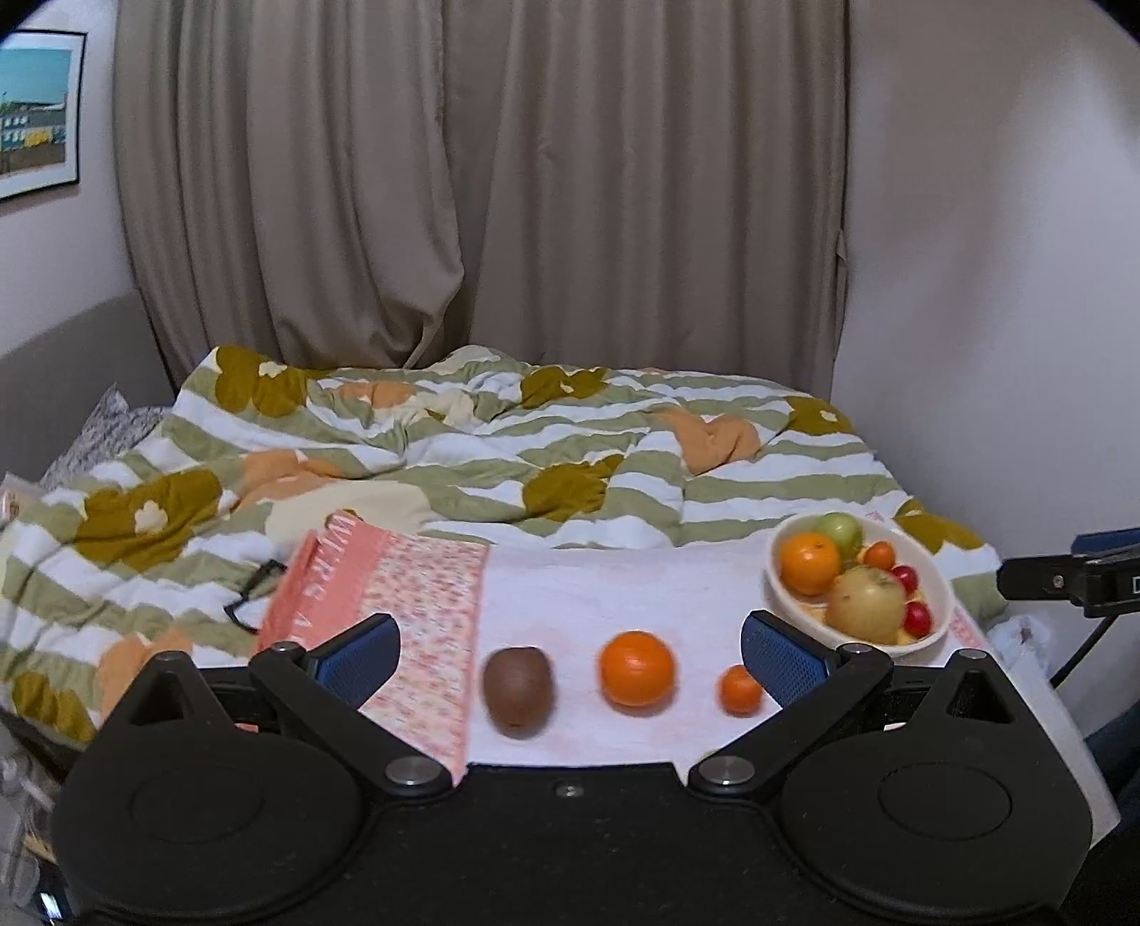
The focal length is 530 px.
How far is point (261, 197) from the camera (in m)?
1.10
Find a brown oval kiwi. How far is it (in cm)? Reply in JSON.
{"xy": [517, 687], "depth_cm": 34.6}
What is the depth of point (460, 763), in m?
0.33
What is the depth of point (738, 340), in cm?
157.5
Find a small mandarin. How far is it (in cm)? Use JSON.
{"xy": [739, 689], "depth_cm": 35.3}
